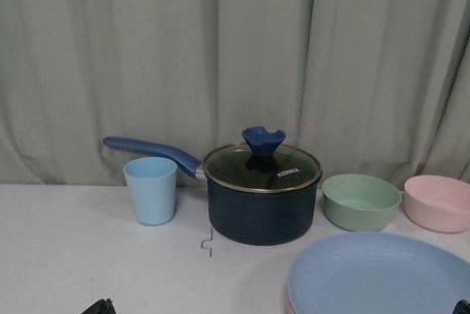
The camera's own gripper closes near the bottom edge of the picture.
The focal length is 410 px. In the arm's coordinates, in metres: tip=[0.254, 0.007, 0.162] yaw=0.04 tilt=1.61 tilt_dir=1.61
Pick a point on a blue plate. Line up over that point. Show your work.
Blue plate: at (374, 295)
Where the gripper would land: below the picture
Offset right in the picture: about 0.156 m
Offset up in the picture: about 0.297 m
Picture right, in the arm's axes = (cos(yaw), sin(yaw)) = (cos(0.04), sin(0.04)) = (0.999, 0.040)
Picture up, in the arm's axes = (-sin(yaw), cos(yaw)) = (-0.040, 0.999)
Move = offset right * picture right + offset up * picture up = 0.156 * (0.999, 0.040) + 0.297 * (-0.040, 0.999) = (0.144, 0.303) m
Goal = tip + move = (0.254, 0.007) + (0.144, 0.303) = (0.398, 0.310) m
Distance to move = sqrt(0.144^2 + 0.303^2) = 0.335 m
Lined up before moving (within 0.02 m)? 0.335 >= 0.02, so no
